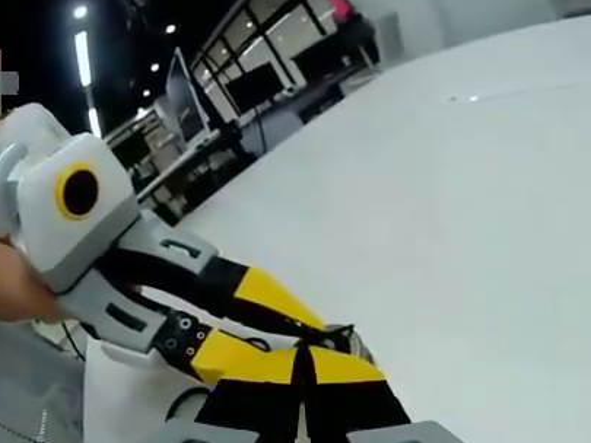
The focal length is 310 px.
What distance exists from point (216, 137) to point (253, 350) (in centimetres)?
65.1

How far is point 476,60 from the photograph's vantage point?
0.503m

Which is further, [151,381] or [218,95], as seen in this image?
[218,95]

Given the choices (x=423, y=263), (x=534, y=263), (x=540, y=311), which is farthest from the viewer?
(x=423, y=263)

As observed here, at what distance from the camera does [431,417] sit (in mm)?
96

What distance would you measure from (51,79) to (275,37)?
2859 mm

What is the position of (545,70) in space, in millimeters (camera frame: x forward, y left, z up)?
(284, -348, 201)

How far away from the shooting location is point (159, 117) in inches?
168.01

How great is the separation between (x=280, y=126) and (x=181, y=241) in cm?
196.0

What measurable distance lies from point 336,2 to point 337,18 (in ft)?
0.448

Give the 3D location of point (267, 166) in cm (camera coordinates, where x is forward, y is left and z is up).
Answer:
(60.9, 5.6, 10.9)

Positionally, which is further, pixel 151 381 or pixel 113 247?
pixel 151 381

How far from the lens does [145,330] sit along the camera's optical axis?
0.120 meters

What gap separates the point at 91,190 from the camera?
0.127 metres

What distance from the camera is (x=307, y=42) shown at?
3.265 meters

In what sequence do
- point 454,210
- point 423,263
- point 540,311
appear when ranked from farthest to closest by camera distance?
1. point 454,210
2. point 423,263
3. point 540,311

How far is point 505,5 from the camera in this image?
0.686 metres

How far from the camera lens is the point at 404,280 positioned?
0.560 ft

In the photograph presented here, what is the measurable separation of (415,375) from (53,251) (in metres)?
0.171

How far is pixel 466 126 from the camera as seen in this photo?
0.288 m

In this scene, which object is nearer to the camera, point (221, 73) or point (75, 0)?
point (75, 0)

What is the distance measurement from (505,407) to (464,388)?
0.021 metres

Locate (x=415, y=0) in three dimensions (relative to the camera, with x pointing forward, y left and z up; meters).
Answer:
(1.600, -0.824, 1.502)
